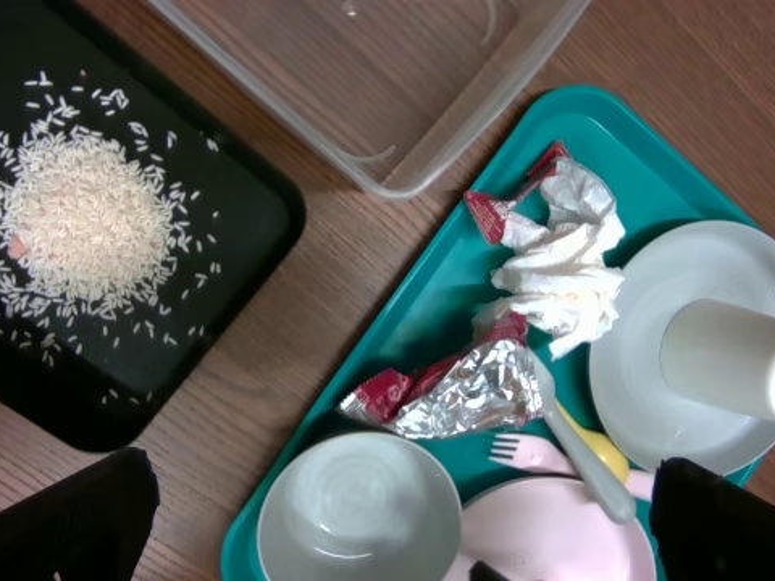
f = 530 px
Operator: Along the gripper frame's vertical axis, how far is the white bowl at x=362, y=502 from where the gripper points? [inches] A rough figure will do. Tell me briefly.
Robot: Move the gripper 8 inches down.
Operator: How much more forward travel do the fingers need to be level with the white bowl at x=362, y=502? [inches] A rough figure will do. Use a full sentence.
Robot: In the gripper's forward direction, the gap from the tips to the white bowl at x=362, y=502 measures 7 inches.
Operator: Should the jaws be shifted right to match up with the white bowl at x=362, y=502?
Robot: no
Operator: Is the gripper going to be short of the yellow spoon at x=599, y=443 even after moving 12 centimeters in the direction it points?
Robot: yes
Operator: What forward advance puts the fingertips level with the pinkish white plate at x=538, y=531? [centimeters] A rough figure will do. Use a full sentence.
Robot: Depth-wise, along the approach, the pinkish white plate at x=538, y=531 lies in front of the fingers by 19 centimeters.
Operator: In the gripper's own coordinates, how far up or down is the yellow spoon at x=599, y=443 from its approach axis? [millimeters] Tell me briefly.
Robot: The gripper should go 180 millimeters down.
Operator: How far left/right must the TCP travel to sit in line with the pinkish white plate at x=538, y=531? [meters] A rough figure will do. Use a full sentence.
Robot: The lateral move that lines the hand up with the pinkish white plate at x=538, y=531 is 0.10 meters right.
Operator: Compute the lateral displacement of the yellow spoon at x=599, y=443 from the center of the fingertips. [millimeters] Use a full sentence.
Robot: With respect to the gripper tips, the lateral displacement of the yellow spoon at x=599, y=443 is 134 millimeters right.
